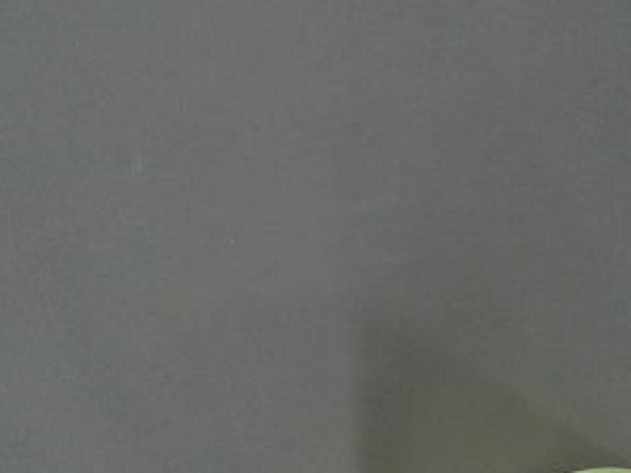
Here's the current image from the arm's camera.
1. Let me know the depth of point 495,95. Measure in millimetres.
Roughly 198 mm
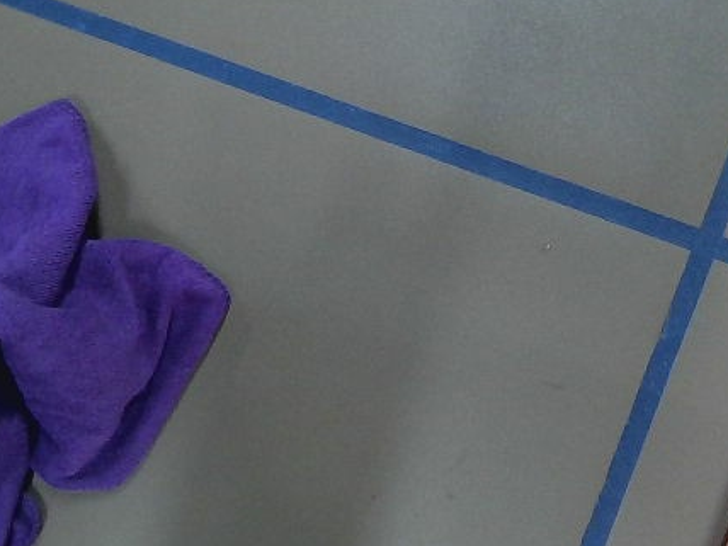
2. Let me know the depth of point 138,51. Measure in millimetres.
Roughly 358 mm
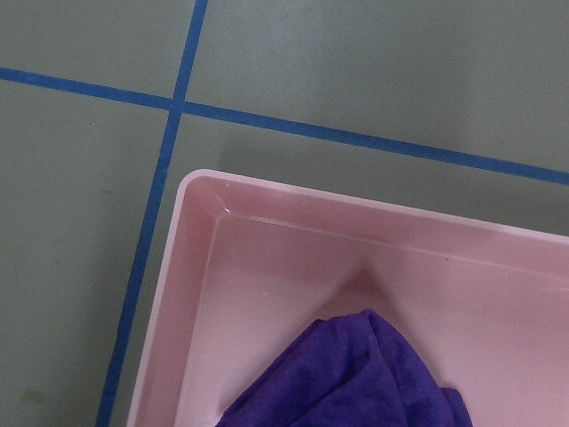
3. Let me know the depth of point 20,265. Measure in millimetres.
Roughly 355 mm
